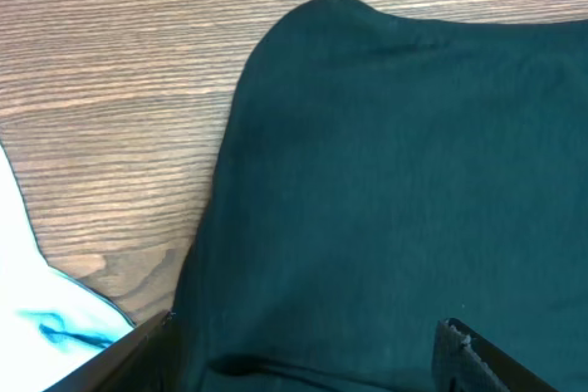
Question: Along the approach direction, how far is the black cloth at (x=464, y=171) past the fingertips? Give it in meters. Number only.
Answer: 0.152

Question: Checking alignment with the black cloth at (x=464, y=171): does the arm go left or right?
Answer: right

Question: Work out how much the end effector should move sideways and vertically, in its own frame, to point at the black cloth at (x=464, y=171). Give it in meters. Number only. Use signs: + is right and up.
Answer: (0.092, -0.024)

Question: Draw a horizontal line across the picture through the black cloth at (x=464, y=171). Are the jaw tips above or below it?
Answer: below

